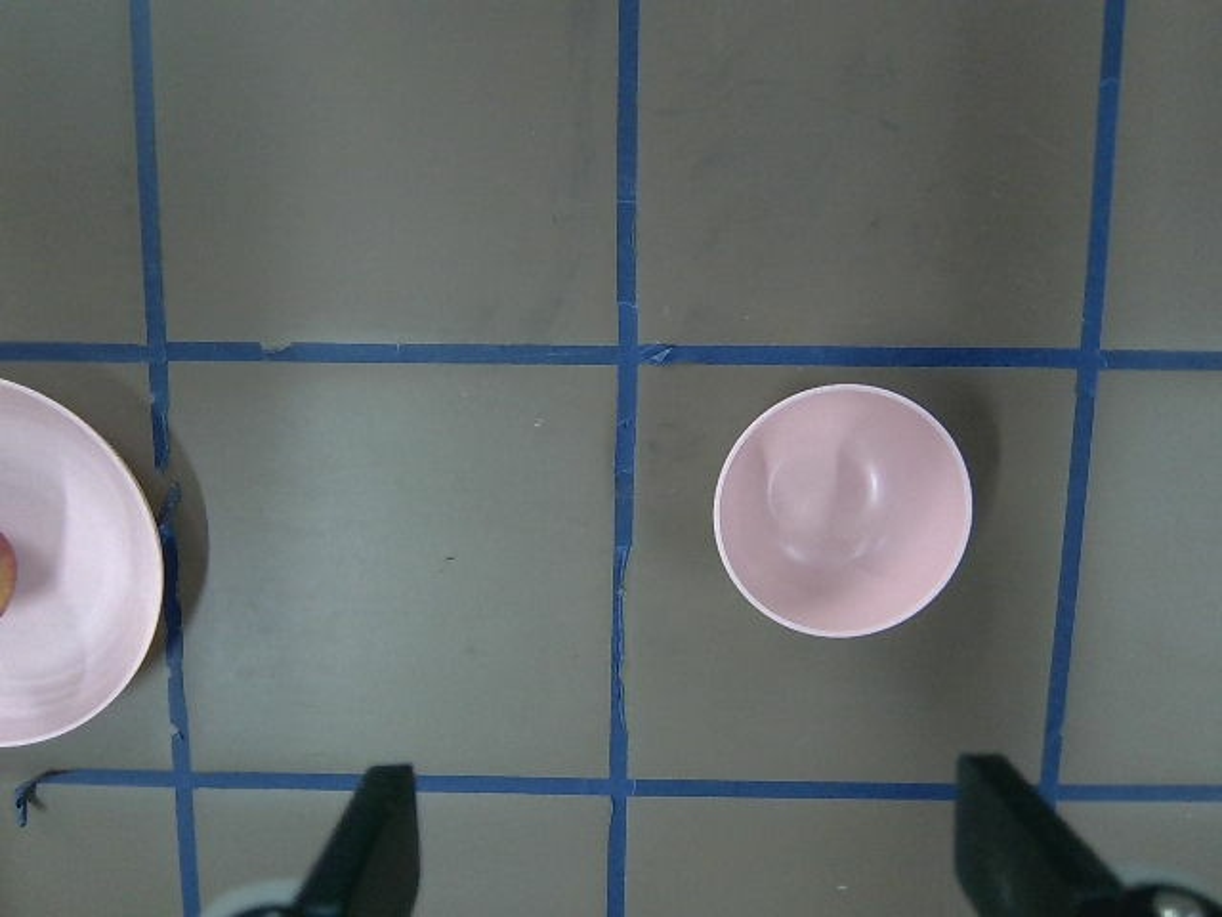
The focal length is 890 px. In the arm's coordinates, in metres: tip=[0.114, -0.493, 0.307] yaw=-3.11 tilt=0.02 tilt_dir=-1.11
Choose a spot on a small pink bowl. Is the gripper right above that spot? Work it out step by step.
Small pink bowl: pixel (842, 505)
Going straight down, the gripper lands at: (648, 523)
Gap right in the picture ≈ 0.100 m
Gap up in the picture ≈ 0.008 m
Picture right, in the arm's axes = (cos(yaw), sin(yaw)) = (cos(-3.11), sin(-3.11)) = (-1.000, -0.032)
Picture up, in the arm's axes = (-sin(yaw), cos(yaw)) = (0.032, -1.000)
Move = gap right × picture right + gap up × picture up = 0.100 × (-1.000, -0.032) + 0.008 × (0.032, -1.000) = (-0.100, -0.011) m
New position = tip + move = (0.114, -0.493) + (-0.100, -0.011) = (0.014, -0.504) m
Length of the move = √((-0.100)² + (-0.011)²) = 0.101 m
Lined up (within 0.02 m)? 0.101 ≥ 0.02, so no
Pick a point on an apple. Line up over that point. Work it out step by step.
Apple: pixel (6, 549)
Going straight down, the gripper lands at: (648, 523)
Gap right in the picture ≈ -0.334 m
Gap up in the picture ≈ -0.006 m
Picture right, in the arm's axes = (cos(yaw), sin(yaw)) = (cos(-3.11), sin(-3.11)) = (-1.000, -0.032)
Picture up, in the arm's axes = (-sin(yaw), cos(yaw)) = (0.032, -1.000)
Move = gap right × picture right + gap up × picture up = -0.334 × (-1.000, -0.032) + (-0.006) × (0.032, -1.000) = (0.334, 0.017) m
New position = tip + move = (0.114, -0.493) + (0.334, 0.017) = (0.448, -0.476) m
Length of the move = √(0.334² + 0.017²) = 0.334 m
Already lined up (within 0.02 m)? 0.334 ≥ 0.02, so no
